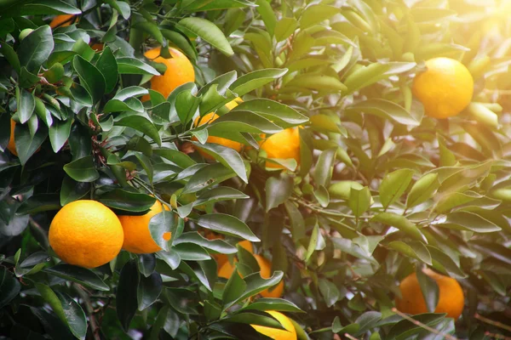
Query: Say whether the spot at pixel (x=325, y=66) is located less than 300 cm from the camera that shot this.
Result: yes
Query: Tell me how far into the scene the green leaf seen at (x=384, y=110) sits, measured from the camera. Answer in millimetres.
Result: 1043
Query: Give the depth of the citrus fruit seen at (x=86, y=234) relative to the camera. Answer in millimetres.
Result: 821
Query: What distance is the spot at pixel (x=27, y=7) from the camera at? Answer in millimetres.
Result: 843
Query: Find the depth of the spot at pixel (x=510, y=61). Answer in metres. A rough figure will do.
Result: 1.14
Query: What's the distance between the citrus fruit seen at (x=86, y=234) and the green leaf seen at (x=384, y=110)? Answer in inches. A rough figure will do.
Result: 15
